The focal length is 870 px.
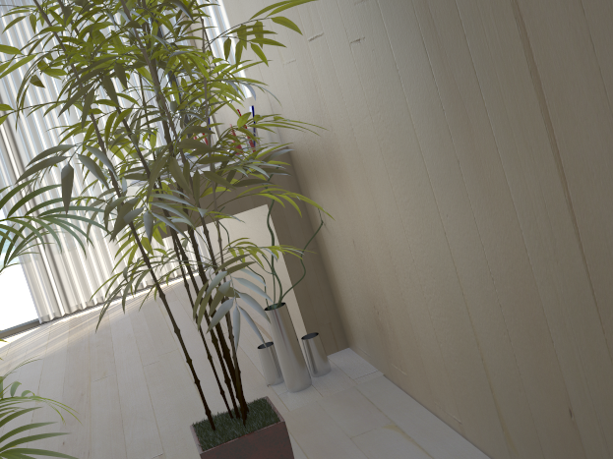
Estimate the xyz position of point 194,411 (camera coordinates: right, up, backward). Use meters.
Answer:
(-0.39, -0.63, -3.07)

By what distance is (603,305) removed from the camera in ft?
4.51

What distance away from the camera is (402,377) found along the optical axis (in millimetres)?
2659

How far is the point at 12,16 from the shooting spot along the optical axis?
16.9 ft

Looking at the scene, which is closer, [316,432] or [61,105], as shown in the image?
[316,432]

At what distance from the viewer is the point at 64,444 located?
314cm

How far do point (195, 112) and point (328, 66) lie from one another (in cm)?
61

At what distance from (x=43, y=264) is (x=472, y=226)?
408 cm

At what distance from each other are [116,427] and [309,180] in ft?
3.68

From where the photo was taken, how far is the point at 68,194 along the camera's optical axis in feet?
5.18

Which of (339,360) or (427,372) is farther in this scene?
(339,360)

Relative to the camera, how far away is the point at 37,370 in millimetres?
4356

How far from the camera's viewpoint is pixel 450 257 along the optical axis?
6.36 feet

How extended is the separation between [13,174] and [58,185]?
356cm

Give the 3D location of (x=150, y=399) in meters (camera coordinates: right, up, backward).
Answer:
(-0.59, -0.64, -3.35)

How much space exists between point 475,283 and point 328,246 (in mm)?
1214

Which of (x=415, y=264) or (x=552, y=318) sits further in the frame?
(x=415, y=264)

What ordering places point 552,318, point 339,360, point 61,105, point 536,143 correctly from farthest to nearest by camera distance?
point 61,105 > point 339,360 > point 552,318 > point 536,143

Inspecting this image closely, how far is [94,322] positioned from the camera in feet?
16.6

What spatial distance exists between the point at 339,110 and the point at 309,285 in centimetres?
98

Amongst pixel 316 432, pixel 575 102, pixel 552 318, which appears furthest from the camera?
pixel 316 432

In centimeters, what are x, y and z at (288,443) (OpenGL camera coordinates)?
(-4, -48, -200)

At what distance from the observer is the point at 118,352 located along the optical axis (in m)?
4.22
